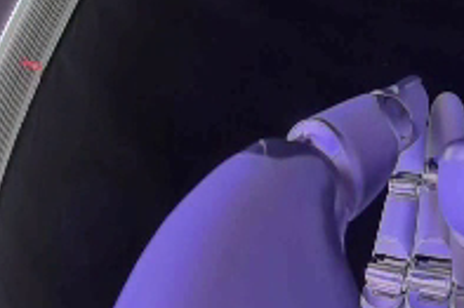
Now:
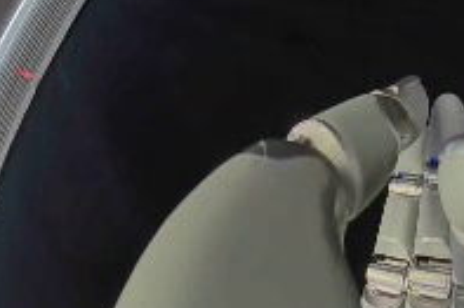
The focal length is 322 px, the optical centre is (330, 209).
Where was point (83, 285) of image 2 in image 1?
[94, 268]
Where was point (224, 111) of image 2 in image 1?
[230, 86]
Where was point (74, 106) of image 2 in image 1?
[79, 93]
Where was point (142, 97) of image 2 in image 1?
[147, 78]
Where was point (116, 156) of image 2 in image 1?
[123, 137]
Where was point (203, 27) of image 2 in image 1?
[206, 4]
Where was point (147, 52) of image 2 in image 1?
[150, 33]
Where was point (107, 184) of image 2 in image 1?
[114, 166]
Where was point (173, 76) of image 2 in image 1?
[177, 54]
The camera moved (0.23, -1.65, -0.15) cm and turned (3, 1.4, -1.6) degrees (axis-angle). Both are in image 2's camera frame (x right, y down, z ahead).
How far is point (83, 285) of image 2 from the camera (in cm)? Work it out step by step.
Same point in image 1: (94, 268)
Lens distortion: too large to triangulate
Depth by eye ≈ 67.6 cm
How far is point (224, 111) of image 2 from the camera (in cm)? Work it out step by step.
Same point in image 1: (230, 86)
Lens distortion: too large to triangulate
Depth by eye ≈ 70.4 cm
